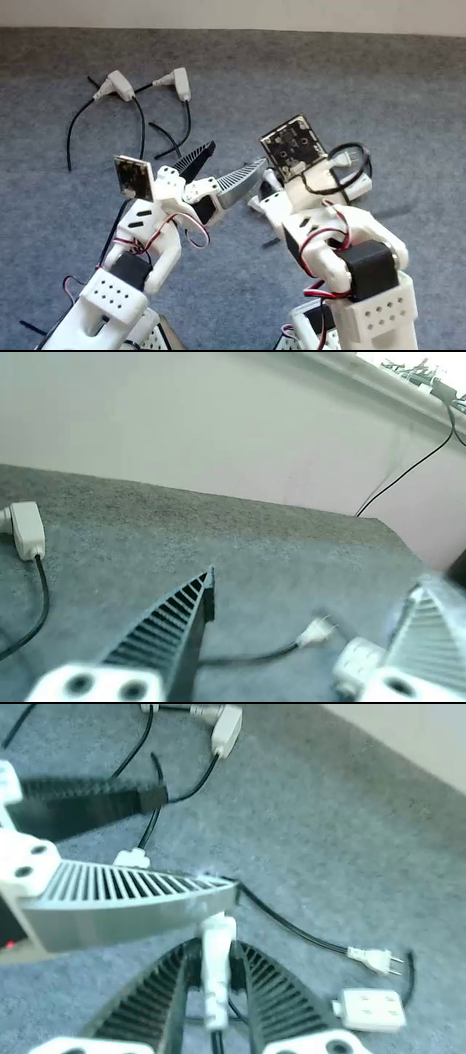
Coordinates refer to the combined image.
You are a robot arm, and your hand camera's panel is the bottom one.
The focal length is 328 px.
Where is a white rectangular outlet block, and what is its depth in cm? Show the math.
Position in the image: (367, 1009)
Edges: (368, 1030), (370, 988)
Apparent size = sqrt((370 - 368)**2 + (1030 - 988)**2) = 42 px
Physical size ~ 3.3 cm
Depth = focal length * physical size / apparent size = 328 * 3.3 / 42 = 25.8 cm
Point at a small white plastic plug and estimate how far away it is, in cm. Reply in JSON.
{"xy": [215, 977], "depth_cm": 11.4}
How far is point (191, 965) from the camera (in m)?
0.11
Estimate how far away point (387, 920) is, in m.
0.33
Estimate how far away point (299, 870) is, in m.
0.33
